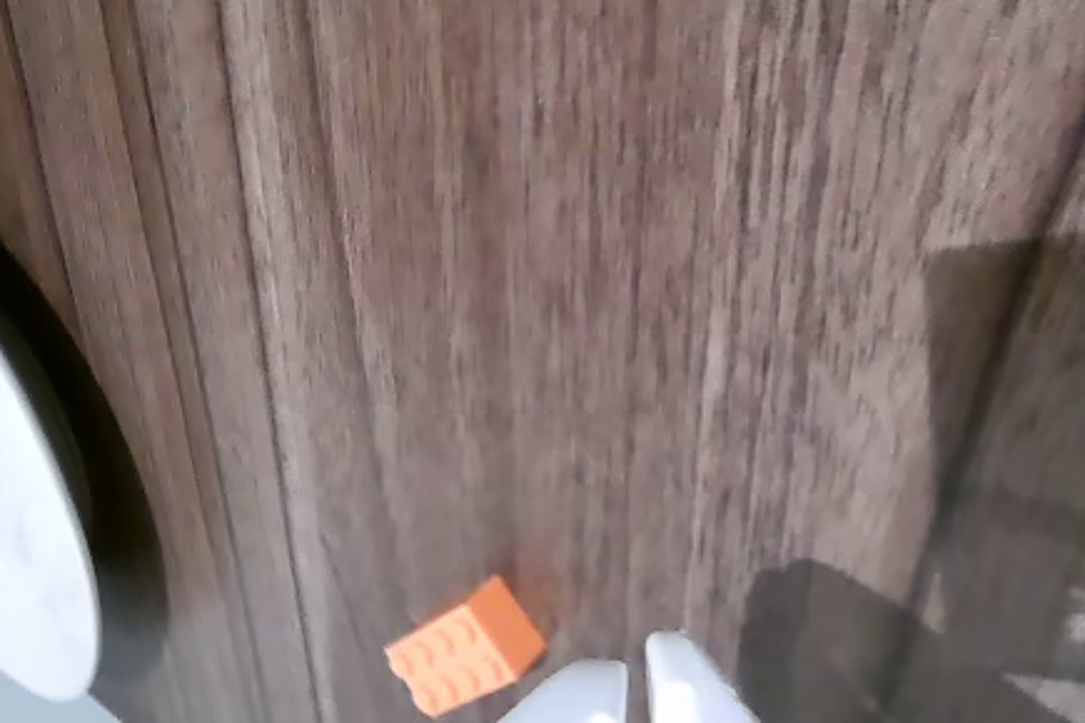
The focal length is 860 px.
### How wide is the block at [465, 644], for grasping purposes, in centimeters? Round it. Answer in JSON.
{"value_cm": 2}

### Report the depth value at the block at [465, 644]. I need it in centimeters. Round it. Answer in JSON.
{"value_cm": 17}

